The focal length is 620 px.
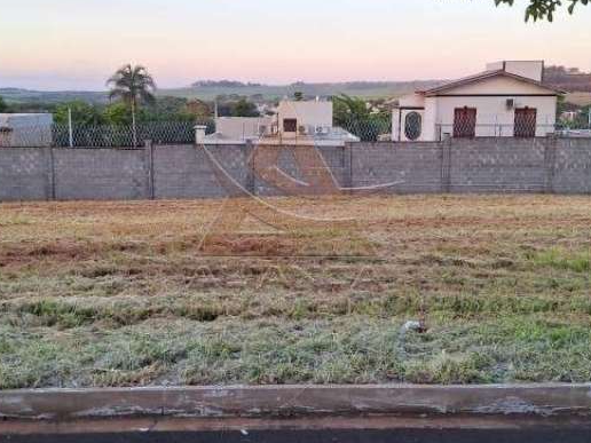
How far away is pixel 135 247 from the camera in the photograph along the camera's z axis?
8.43m

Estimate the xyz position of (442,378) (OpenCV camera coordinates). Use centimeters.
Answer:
(94, 100, 403)

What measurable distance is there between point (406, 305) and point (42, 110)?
38.0 m

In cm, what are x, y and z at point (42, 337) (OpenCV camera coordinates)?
(-194, 89, 483)

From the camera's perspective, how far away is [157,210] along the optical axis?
13248 millimetres

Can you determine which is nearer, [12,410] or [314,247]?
[12,410]

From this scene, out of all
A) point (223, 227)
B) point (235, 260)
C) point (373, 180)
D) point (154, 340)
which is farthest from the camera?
point (373, 180)

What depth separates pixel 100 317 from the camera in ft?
17.6

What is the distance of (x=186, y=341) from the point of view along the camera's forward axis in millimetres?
4592

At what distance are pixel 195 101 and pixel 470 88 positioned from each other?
1358 centimetres

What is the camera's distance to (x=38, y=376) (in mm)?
4040

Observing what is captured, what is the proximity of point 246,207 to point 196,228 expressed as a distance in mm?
1198

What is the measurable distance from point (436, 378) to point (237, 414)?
4.22 feet

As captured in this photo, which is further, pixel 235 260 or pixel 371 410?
pixel 235 260

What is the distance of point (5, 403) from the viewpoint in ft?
12.6

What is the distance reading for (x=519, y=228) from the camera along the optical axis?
1031cm

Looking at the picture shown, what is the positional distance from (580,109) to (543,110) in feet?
43.2

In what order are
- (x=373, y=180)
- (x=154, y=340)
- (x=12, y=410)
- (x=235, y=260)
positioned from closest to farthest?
(x=12, y=410) < (x=154, y=340) < (x=235, y=260) < (x=373, y=180)

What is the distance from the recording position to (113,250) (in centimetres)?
829

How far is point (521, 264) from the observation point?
7430 millimetres

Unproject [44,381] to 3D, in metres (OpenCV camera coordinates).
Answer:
(-1.61, 1.02, 4.02)

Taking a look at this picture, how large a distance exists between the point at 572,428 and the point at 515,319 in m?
1.58
